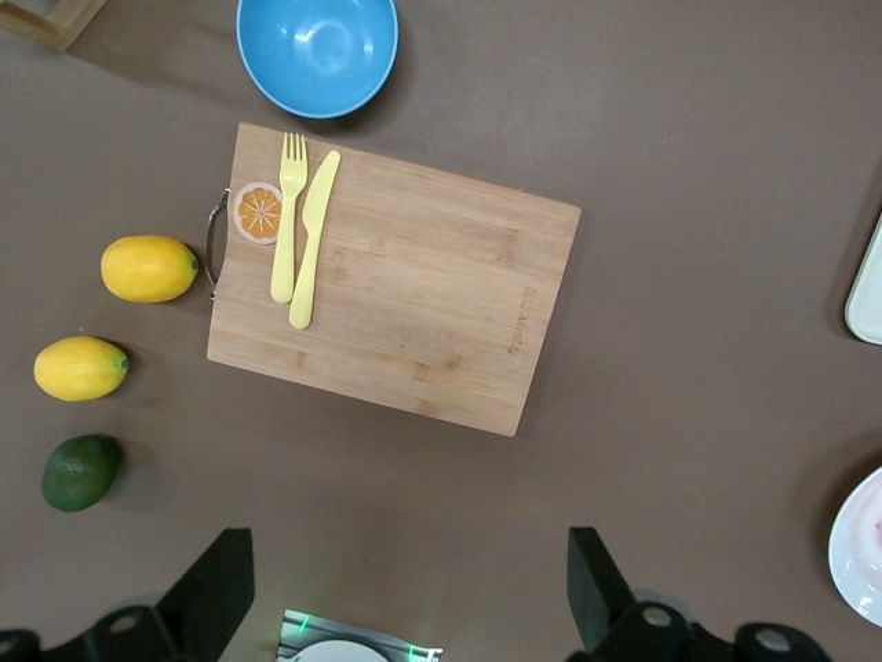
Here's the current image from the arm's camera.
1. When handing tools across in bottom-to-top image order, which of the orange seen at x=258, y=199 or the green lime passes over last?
the orange
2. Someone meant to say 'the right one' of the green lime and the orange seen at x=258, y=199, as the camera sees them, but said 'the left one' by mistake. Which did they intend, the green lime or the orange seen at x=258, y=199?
the orange
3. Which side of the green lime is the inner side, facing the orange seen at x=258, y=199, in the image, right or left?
right
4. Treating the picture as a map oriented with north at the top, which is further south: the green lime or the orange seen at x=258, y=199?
the green lime
